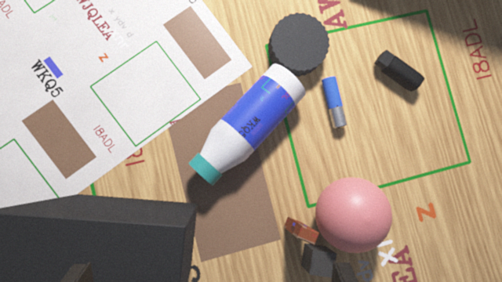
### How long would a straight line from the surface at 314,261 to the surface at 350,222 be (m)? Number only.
0.054

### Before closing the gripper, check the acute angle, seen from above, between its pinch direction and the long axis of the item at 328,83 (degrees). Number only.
77

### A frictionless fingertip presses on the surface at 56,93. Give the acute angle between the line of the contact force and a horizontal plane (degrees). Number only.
90

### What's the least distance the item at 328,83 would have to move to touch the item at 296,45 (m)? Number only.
0.013

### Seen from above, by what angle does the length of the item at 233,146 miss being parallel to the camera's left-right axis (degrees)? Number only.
47

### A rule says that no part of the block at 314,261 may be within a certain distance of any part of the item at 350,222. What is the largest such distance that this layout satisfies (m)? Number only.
0.005

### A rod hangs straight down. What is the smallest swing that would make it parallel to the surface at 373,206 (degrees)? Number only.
69

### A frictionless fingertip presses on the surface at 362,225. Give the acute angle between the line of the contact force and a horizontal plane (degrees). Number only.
79

